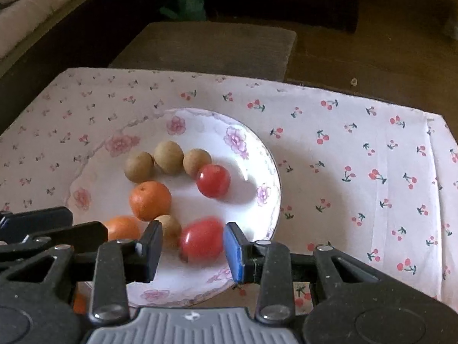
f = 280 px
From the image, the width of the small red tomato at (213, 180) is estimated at 2.7 cm.
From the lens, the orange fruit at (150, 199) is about 22.0 cm away.
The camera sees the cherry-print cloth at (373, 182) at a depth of 21.6 cm.
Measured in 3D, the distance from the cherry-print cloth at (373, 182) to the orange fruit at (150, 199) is 19.7 cm.
